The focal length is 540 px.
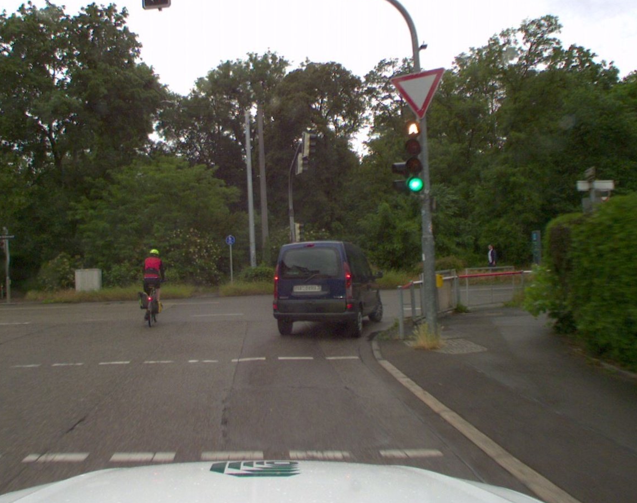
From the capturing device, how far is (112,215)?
96.8 feet

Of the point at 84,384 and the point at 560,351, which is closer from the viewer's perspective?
the point at 84,384

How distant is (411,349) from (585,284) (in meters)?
2.45

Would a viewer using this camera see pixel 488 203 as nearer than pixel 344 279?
No

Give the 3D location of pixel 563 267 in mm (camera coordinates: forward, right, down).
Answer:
(8065, 3344, 219)

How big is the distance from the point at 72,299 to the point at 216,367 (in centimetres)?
1870

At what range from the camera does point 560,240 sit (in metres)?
7.81

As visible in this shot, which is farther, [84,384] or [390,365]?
[390,365]

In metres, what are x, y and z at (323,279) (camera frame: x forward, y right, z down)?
(9.84, 0.03, 0.50)

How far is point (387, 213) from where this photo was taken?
3044 centimetres

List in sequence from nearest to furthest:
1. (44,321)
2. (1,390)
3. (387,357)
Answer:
1. (1,390)
2. (387,357)
3. (44,321)

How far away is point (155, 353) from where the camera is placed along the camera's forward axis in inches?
334

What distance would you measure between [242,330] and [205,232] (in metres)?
20.8

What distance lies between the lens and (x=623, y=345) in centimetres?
648

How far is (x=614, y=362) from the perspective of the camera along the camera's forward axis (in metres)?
6.75

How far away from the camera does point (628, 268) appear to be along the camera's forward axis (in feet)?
19.8

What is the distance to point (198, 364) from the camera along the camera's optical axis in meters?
7.52

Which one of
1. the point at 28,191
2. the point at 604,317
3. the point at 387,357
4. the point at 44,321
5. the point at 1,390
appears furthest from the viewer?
the point at 28,191

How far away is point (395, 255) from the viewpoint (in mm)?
31660

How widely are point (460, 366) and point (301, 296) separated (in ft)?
12.2

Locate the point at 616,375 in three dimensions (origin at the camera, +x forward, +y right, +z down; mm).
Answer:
(6313, 3160, 1334)

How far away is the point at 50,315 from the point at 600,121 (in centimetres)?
3181

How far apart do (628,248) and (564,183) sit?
31.0 m
